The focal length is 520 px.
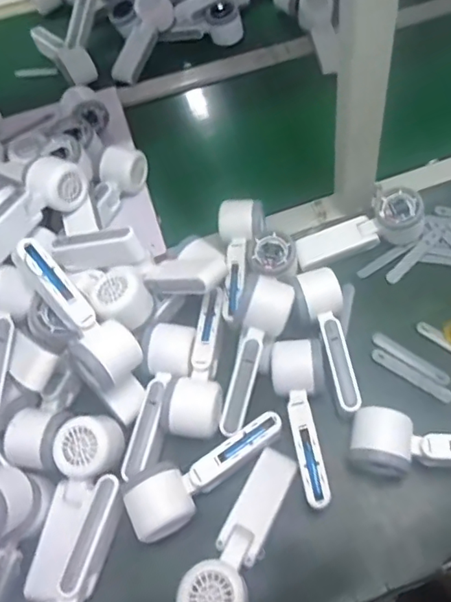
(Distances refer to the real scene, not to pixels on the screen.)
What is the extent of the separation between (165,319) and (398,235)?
1.012 ft

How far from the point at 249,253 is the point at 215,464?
23.8 cm

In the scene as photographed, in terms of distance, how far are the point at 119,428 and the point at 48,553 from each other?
125 millimetres

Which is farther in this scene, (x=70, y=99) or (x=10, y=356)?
(x=70, y=99)

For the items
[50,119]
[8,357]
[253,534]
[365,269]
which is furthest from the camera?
[50,119]

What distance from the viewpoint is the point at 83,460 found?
1.740 ft

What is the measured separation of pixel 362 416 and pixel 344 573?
14.1 centimetres

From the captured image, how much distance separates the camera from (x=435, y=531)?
501mm

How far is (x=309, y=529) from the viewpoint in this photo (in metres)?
0.52

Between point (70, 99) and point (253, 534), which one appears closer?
point (253, 534)

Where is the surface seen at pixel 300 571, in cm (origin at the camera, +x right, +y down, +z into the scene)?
(7.2, 25.2, 50.5)

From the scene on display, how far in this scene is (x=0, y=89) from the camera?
3.817ft

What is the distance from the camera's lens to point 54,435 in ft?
1.79

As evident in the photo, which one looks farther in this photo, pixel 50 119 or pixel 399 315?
pixel 50 119

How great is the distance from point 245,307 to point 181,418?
12.9 centimetres

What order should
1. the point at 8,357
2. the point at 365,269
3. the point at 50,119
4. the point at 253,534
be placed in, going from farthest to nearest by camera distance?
the point at 50,119 → the point at 365,269 → the point at 8,357 → the point at 253,534

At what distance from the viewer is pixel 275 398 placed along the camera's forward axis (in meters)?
0.56

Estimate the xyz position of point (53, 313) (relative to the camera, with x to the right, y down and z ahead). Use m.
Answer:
(-0.176, 0.012, 0.557)

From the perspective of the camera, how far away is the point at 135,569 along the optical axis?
52.1 centimetres

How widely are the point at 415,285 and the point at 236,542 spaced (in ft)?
1.15

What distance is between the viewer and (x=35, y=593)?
51.8 cm

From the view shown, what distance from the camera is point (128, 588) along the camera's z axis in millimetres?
516

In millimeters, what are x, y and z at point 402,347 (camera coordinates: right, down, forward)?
(203, 53, 588)
